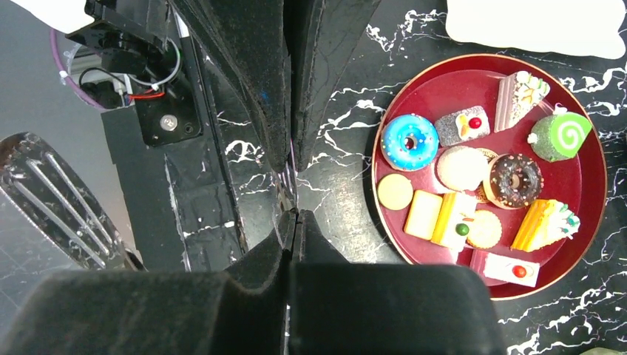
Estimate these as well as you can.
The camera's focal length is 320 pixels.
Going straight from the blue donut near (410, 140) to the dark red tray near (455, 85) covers 0.102 m.
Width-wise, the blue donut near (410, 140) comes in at 0.068 m.
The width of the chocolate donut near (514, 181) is 0.065 m.
